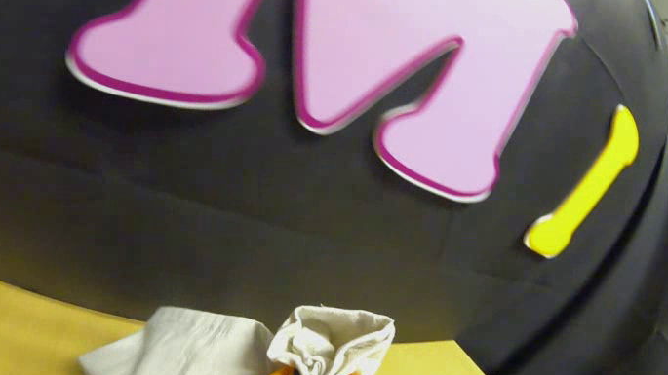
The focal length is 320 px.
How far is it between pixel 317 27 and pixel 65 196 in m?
0.255

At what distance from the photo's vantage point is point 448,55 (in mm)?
220

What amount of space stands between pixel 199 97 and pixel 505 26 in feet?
0.857

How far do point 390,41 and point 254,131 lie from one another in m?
0.127

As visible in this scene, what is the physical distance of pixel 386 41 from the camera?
20.5 centimetres

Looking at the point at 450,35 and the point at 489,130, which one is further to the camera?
the point at 489,130

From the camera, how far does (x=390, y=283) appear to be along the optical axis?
361mm

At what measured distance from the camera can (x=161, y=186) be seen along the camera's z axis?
229 millimetres

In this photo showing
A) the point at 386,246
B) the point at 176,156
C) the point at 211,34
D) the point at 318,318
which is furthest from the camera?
the point at 386,246

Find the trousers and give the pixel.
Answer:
(332,341)

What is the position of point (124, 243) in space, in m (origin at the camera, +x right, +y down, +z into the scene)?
(-0.198, 0.053, 0.243)

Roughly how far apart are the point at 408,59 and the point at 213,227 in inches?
8.96

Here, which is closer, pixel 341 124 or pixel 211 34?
pixel 211 34

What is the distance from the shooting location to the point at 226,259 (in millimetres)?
284

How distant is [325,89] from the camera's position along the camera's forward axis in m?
0.216

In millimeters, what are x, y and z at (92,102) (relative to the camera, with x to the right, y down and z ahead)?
(-176, -80, 173)

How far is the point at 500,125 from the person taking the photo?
27.0 centimetres

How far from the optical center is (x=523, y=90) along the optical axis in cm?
25.3
